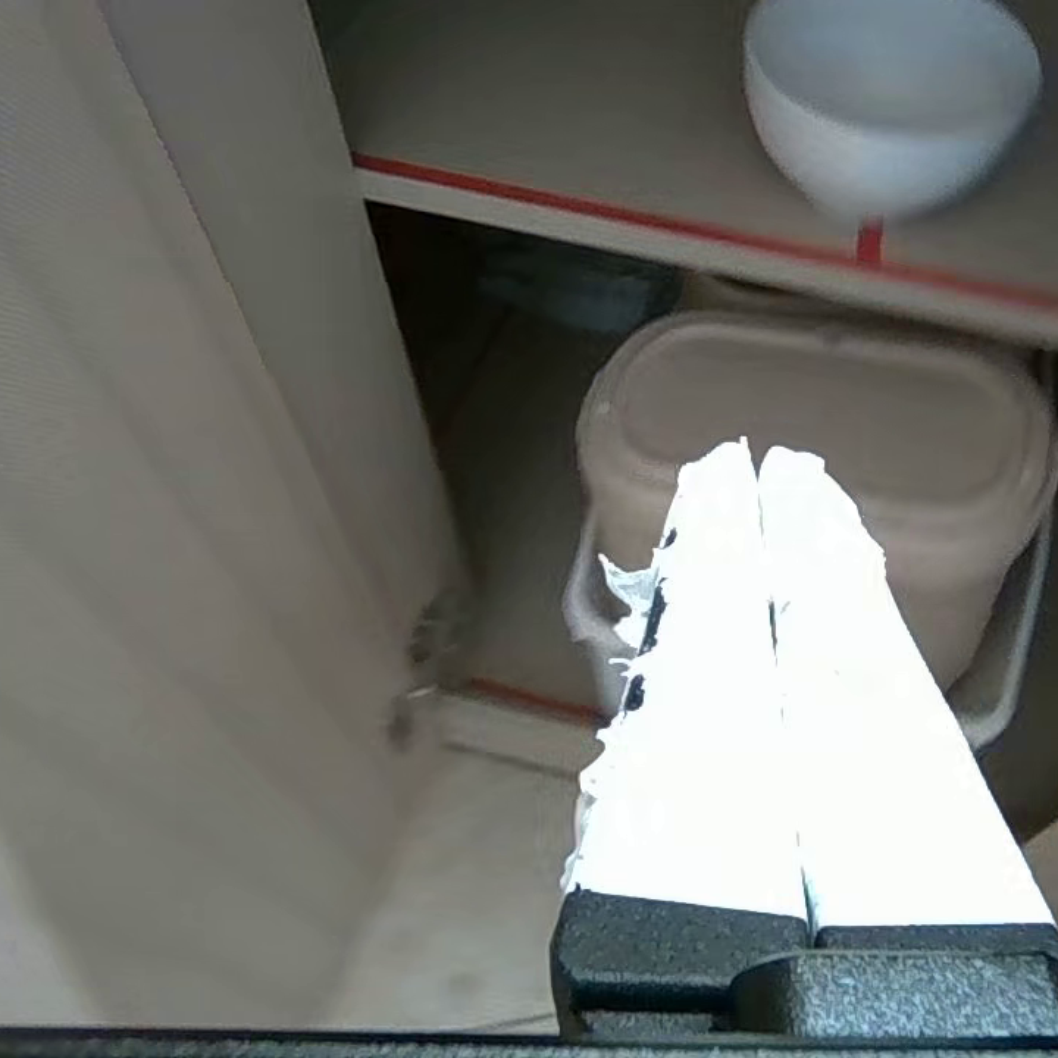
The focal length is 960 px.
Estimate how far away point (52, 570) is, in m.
0.29
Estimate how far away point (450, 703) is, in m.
0.69
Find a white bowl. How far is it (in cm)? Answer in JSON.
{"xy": [892, 83], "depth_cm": 40.0}
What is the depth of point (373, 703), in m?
0.57
